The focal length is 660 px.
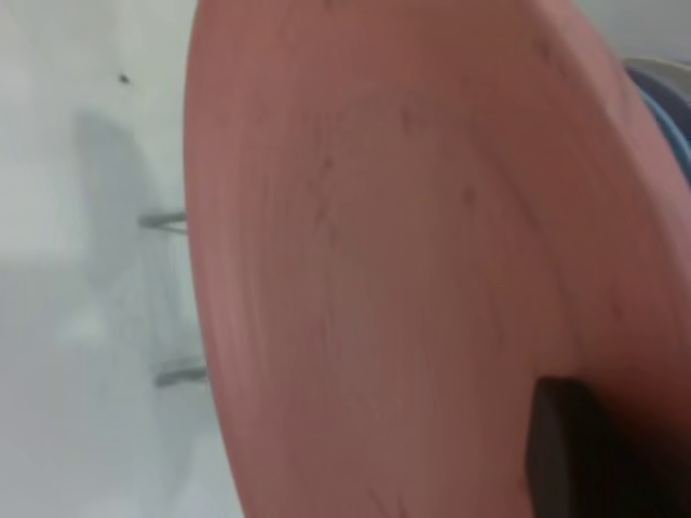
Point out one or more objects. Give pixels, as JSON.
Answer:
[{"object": "plate", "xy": [411, 248]}]

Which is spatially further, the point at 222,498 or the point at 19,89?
the point at 222,498

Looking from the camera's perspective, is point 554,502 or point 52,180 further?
point 52,180

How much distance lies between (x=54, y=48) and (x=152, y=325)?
14.7 cm

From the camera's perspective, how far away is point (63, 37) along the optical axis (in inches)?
12.92

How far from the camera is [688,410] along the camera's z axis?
0.099 metres

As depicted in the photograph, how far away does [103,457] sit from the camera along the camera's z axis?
333 mm

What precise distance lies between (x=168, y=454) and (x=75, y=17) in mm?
230

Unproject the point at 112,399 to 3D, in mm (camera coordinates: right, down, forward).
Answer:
(-115, 69, 336)

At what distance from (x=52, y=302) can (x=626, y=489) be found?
0.293 meters

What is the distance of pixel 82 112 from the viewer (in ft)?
1.089

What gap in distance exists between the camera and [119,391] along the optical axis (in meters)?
0.338

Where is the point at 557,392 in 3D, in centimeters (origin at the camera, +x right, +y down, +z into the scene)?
(3.8, 2.3, 11.6)

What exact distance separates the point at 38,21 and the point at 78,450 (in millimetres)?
211

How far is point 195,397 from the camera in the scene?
360 millimetres

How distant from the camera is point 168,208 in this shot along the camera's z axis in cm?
35.4

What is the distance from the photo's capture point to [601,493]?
0.088 metres
